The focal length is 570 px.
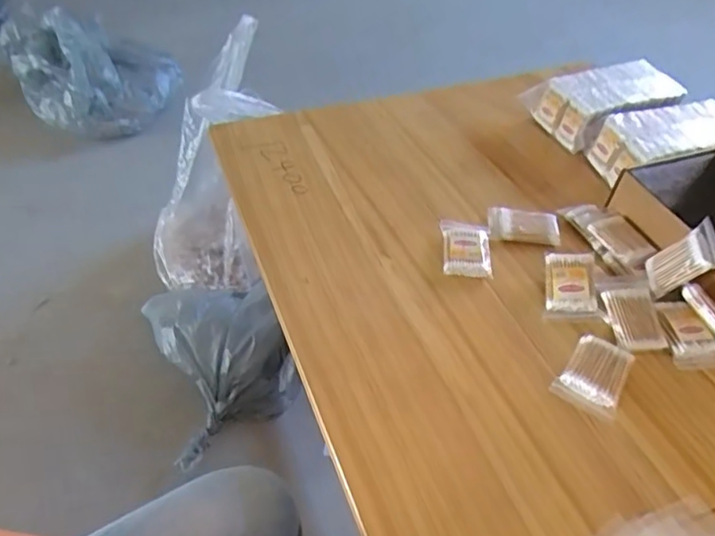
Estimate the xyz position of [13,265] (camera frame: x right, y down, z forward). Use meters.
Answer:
(-0.916, -0.008, 1.489)

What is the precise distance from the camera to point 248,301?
3.735 ft

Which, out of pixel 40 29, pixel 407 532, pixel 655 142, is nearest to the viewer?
pixel 407 532

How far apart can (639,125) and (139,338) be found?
1019 millimetres

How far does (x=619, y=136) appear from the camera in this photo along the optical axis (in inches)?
32.96

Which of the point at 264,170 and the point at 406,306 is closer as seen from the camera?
the point at 406,306

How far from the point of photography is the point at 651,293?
2.260ft

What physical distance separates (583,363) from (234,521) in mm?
392

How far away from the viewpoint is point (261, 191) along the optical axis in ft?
2.68

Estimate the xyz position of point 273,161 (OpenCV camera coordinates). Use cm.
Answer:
(-12.6, -15.8, 84.9)

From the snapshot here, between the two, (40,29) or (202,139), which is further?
(40,29)

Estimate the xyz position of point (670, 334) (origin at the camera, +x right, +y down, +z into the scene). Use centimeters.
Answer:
(34.8, 7.4, 65.7)

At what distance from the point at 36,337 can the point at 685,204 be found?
3.721 ft

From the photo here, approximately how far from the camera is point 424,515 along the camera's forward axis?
1.683ft

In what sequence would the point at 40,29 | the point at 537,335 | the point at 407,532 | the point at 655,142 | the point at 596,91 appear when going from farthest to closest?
the point at 40,29, the point at 596,91, the point at 655,142, the point at 537,335, the point at 407,532

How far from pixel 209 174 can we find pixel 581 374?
78.2cm

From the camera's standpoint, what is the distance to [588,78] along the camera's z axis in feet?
3.06

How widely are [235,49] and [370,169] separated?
37.3cm

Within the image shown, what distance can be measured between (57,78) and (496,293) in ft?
4.36

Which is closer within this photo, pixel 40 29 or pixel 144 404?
pixel 144 404

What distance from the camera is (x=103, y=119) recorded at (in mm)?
1517

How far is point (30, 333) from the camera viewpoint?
3.672 feet

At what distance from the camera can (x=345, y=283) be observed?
70.6cm
